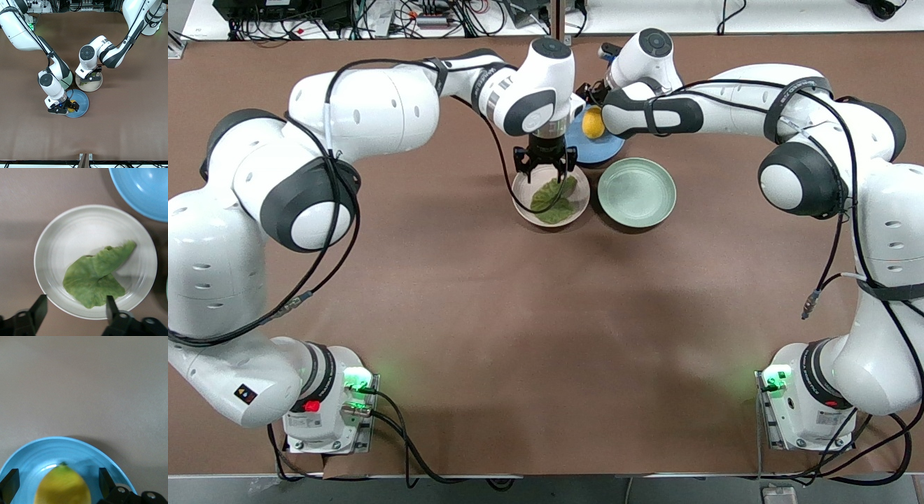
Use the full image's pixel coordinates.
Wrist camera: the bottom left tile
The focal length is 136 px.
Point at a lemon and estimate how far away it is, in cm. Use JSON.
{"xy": [63, 485], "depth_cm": 15.0}
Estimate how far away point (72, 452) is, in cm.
17.1
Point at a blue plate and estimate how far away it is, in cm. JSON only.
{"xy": [27, 456], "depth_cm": 18.1}
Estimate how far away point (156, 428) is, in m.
0.16
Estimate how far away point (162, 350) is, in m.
0.17
